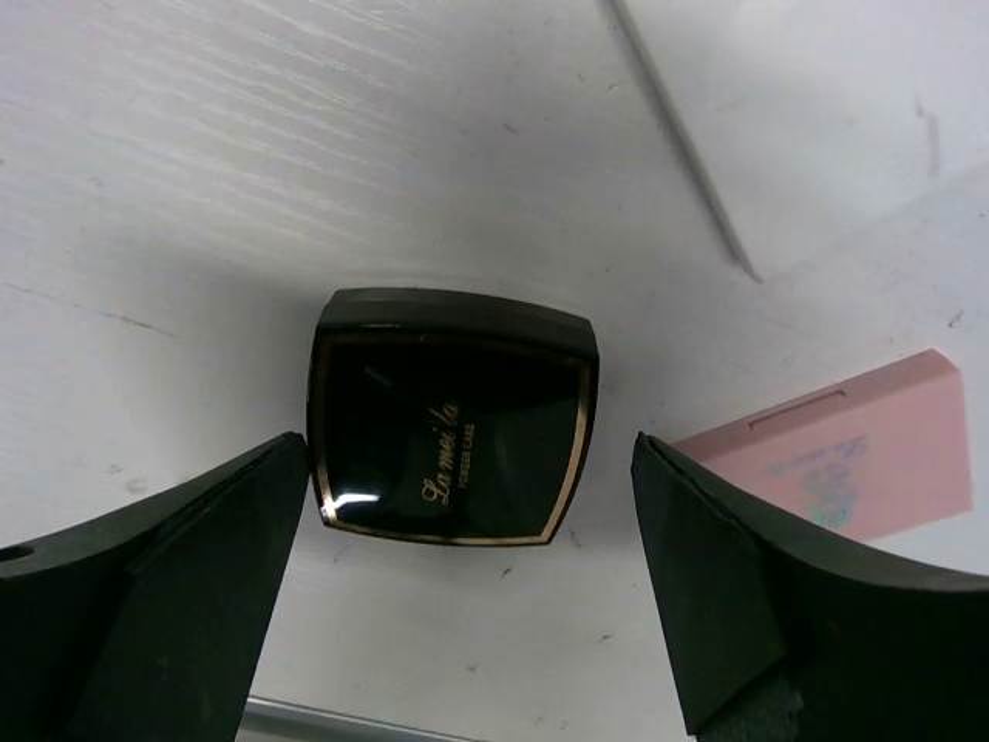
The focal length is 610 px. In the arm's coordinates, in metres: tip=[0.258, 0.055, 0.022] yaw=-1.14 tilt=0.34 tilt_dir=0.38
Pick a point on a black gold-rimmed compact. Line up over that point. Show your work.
Black gold-rimmed compact: pixel (452, 398)
Spot straight below the gripper: (469, 447)
Error right in the picture: about -0.003 m
Error up in the picture: about 0.018 m
Picture right, in the arm's axes = (cos(yaw), sin(yaw)) = (cos(-1.14), sin(-1.14)) = (0.418, -0.909)
Picture up, in the arm's axes = (-sin(yaw), cos(yaw)) = (0.909, 0.418)
Move = error right * picture right + error up * picture up = -0.003 * (0.418, -0.909) + 0.018 * (0.909, 0.418) = (0.015, 0.010) m
Target = tip + move = (0.258, 0.055) + (0.015, 0.010) = (0.273, 0.065) m
Distance to move = sqrt(0.015^2 + 0.010^2) = 0.018 m
Lined up to begin with (within 0.02 m)? 0.018 < 0.02, so yes
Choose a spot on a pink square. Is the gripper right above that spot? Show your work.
Pink square: pixel (863, 456)
Spot straight below the gripper: (469, 447)
Error right in the picture: about 0.105 m
Error up in the picture: about -0.009 m
Picture right, in the arm's axes = (cos(yaw), sin(yaw)) = (cos(-1.14), sin(-1.14)) = (0.418, -0.909)
Picture up, in the arm's axes = (-sin(yaw), cos(yaw)) = (0.909, 0.418)
Move = error right * picture right + error up * picture up = 0.105 * (0.418, -0.909) + (-0.009) * (0.909, 0.418) = (0.036, -0.099) m
Target = tip + move = (0.258, 0.055) + (0.036, -0.099) = (0.294, -0.044) m
Distance to move = sqrt(0.036^2 + (-0.099)^2) = 0.105 m
Lined up (within 0.02 m)? 0.105 >= 0.02, so no
